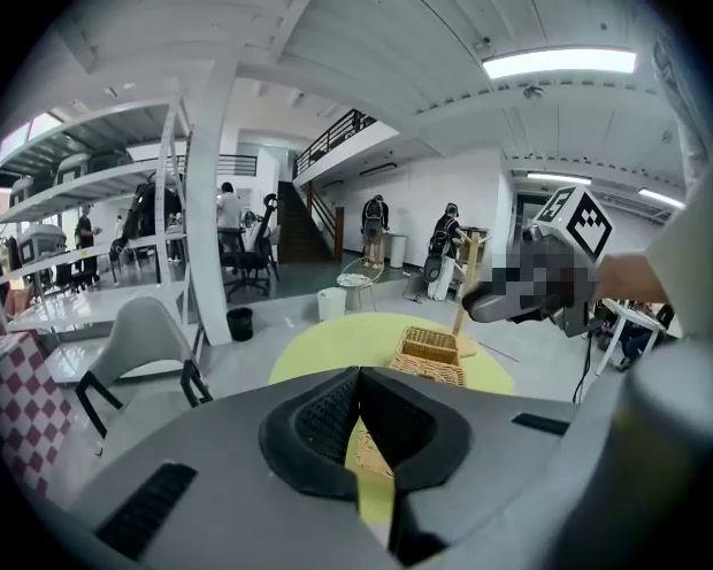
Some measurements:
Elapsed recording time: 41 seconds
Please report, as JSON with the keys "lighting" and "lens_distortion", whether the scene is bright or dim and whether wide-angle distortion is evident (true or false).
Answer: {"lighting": "bright", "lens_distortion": true}
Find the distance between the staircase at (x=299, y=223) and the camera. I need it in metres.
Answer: ~4.5 metres
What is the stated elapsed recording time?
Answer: 41 seconds
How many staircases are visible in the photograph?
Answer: One staircase
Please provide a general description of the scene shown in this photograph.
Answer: The photograph shows a spacious indoor workspace with white walls and a high ceiling, seen through a wide-angle lens. A dark gripper occupies the foreground above a yellow-green round surface with a wicker basket on it, and a second handheld device bearing a black-and-white marker appears on the right. Shelving, chairs, a staircase and several people are visible in the background.
